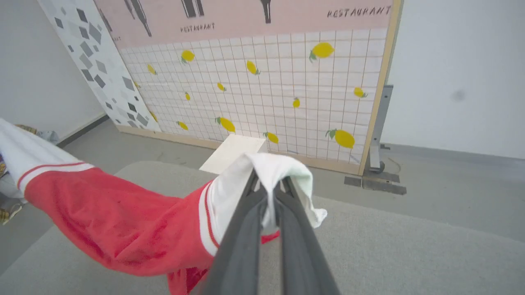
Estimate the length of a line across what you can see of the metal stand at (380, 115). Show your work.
Real span ~ 37.0 cm
Edges: (375, 172), (384, 85)
Span in pixels = sqrt((384 - 375)**2 + (172 - 85)**2) = 87 px
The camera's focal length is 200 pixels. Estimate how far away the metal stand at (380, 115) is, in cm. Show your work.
Distance from the camera = focal length * real span / span in pixels = 200 * 37.0 / 87 = 85.1 cm
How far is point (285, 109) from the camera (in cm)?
88.8
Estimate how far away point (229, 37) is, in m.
0.79
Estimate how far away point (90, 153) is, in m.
1.51
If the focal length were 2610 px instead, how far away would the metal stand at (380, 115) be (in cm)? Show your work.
Distance from the camera = focal length * real span / span in pixels = 2610 * 37.0 / 87 = 1110.0 cm
